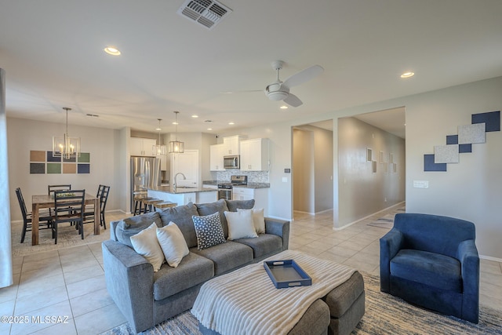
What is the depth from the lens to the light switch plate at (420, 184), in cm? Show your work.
Edge pixels: (412, 184), (428, 184)
True span across the view ~ 27.8 cm
Span in pixels = 428 - 412 = 16 px
Focal length ~ 230 px
Distance = focal length * true span / span in pixels = 230 * 27.8 / 16 = 399.6 cm
